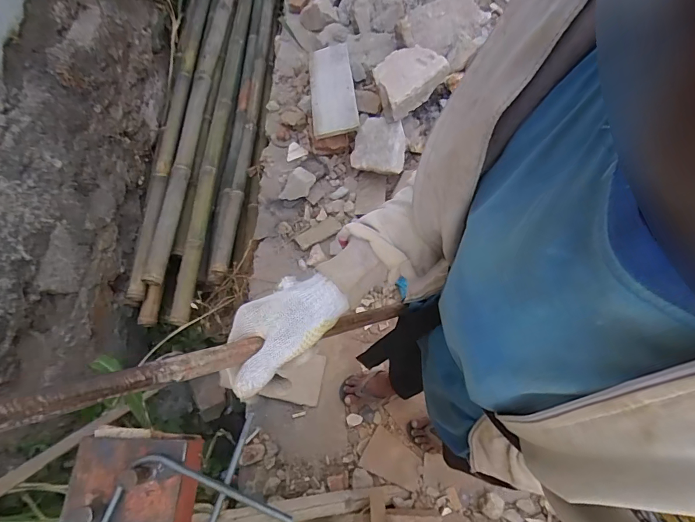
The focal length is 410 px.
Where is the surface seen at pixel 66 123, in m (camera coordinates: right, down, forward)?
(-0.946, -0.463, 1.377)

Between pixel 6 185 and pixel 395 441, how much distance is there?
4.579ft

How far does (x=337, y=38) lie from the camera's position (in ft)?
5.824

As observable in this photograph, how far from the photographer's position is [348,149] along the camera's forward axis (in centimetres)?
163.6

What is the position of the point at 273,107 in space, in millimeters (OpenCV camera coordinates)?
(-315, -653, 1744)

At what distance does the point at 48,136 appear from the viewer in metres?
1.310

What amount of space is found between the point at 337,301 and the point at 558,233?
0.236 meters

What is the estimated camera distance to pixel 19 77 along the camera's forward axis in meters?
1.238

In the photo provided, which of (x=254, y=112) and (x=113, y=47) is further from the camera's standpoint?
(x=254, y=112)

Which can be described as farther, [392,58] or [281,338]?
[392,58]

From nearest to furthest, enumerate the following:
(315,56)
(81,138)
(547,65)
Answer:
(547,65)
(81,138)
(315,56)

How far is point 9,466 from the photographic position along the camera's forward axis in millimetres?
1148

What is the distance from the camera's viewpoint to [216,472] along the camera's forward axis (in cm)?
158.1

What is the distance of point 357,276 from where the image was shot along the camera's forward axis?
408 mm

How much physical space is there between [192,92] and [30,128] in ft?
2.283

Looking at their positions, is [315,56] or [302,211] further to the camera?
[315,56]

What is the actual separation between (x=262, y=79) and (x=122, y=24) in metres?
0.635

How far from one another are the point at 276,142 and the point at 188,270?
631mm

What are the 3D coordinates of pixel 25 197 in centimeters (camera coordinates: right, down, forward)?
(-96.7, -19.0, 122.9)

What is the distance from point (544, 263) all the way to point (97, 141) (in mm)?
1702

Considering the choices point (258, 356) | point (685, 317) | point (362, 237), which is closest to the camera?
point (685, 317)

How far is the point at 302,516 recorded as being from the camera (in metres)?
1.109

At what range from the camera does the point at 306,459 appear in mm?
1277
